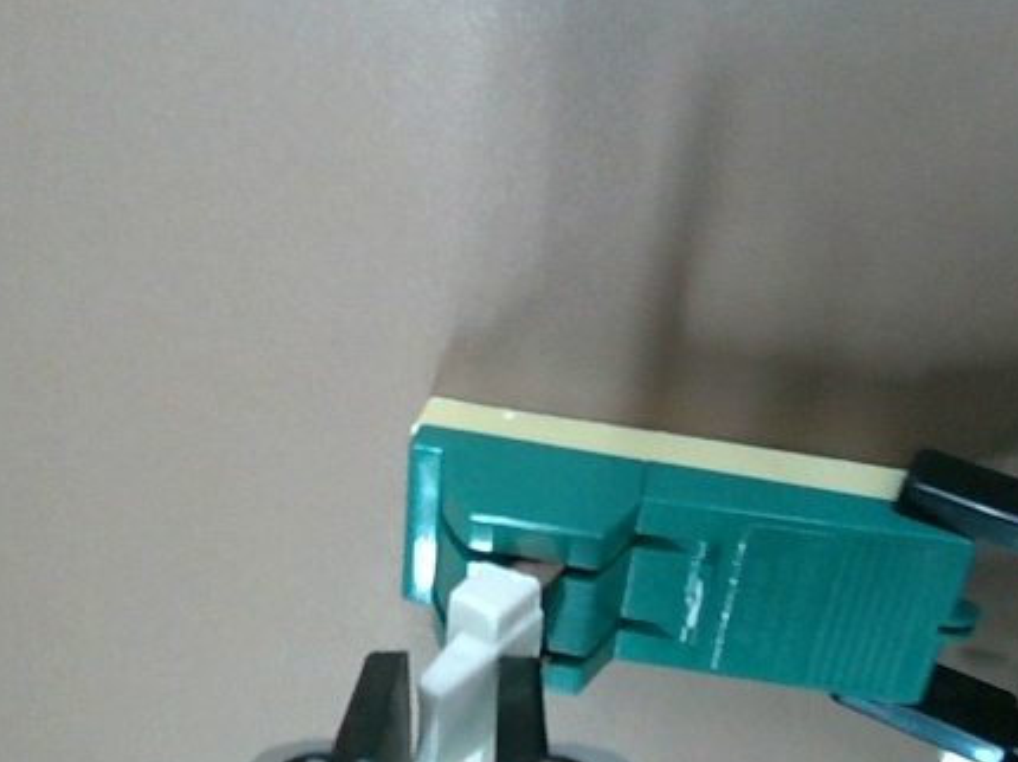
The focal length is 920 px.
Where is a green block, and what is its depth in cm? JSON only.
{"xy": [732, 559], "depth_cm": 18.4}
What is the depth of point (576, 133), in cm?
18.8
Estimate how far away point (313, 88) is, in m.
0.19
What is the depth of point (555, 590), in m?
0.18
